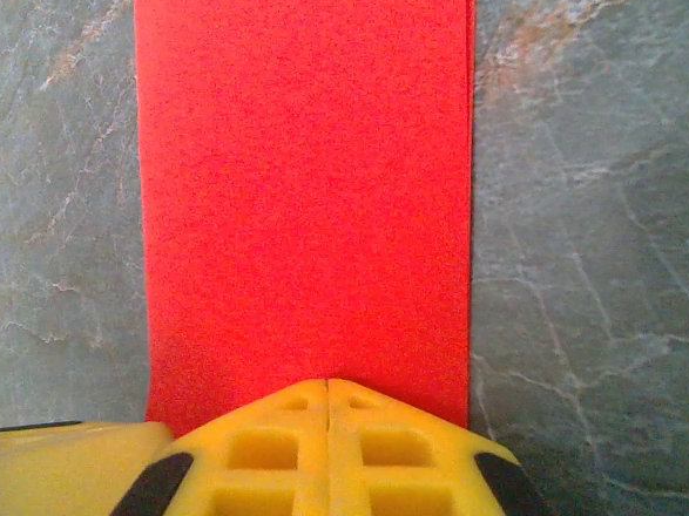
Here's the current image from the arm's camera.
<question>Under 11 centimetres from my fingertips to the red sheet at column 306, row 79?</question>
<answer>yes</answer>
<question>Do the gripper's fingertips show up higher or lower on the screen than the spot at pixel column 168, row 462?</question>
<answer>higher</answer>
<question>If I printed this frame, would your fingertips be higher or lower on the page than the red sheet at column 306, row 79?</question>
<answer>lower</answer>
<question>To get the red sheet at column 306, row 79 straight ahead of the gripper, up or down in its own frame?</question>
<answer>up</answer>
